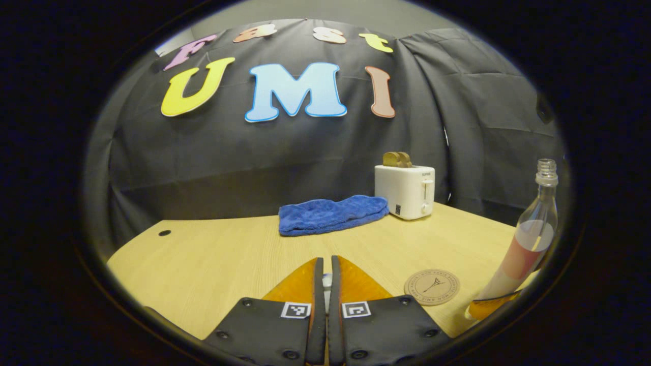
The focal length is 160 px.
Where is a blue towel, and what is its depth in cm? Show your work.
Location: (317, 216)
Endpoints: (279, 220), (387, 209)
Apparent size = sqrt((387 - 279)^2 + (220 - 209)^2) = 109 px
True size: about 32.7 cm
Distance from the camera = focal length * true size / apparent size = 160 * 32.7 / 109 = 48.0 cm
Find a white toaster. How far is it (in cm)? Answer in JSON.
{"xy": [403, 183], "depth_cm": 40.8}
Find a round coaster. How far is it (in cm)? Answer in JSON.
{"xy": [433, 283], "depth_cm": 16.2}
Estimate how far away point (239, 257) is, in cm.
28.2
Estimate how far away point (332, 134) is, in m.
0.552
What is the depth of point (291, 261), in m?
0.280
